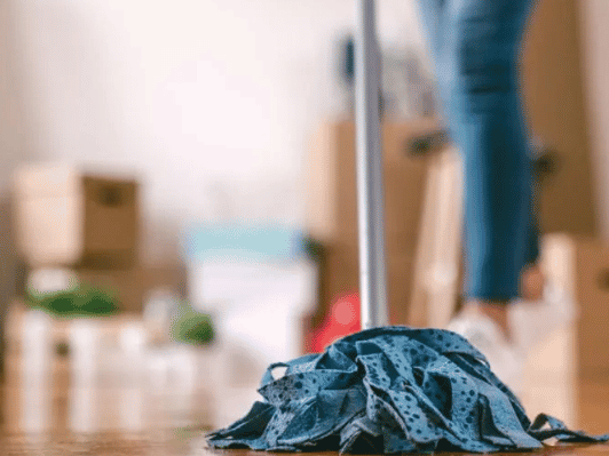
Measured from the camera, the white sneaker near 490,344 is 288cm away.
